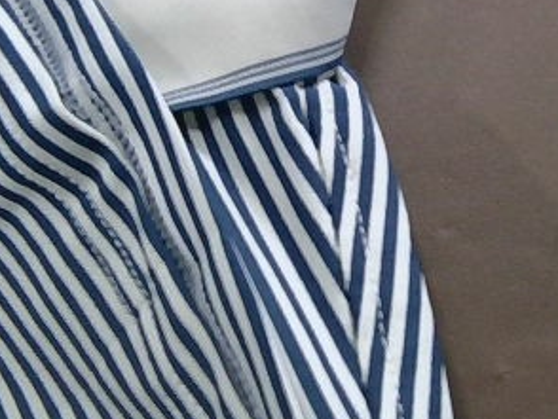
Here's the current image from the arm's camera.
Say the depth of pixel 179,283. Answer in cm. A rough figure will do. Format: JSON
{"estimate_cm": 21}

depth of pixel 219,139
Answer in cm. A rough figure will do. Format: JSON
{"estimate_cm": 21}

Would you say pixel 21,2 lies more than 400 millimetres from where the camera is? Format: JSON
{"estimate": false}

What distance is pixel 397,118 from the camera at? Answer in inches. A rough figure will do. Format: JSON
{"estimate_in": 8}

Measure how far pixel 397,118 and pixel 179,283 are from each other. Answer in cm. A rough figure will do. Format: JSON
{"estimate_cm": 7}

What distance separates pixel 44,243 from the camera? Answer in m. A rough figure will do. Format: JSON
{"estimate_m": 0.22}

